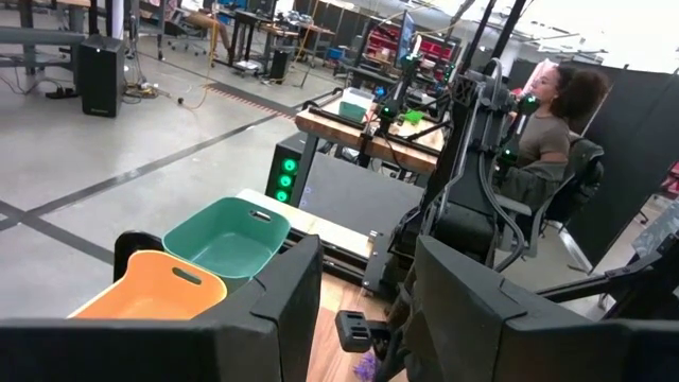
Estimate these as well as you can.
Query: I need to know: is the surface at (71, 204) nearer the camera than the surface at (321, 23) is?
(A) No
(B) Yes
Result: (B)
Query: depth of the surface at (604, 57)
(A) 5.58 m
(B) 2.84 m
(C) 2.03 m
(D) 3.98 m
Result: (D)
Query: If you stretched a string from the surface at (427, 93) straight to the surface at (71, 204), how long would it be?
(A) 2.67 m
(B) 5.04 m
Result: (A)
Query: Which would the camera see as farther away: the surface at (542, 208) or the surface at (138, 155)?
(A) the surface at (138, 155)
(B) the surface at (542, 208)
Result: (A)
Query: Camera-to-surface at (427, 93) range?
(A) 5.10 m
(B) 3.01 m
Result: (B)
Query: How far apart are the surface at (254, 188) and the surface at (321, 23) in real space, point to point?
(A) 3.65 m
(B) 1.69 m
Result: (A)
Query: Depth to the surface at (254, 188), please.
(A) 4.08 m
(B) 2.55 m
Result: (B)
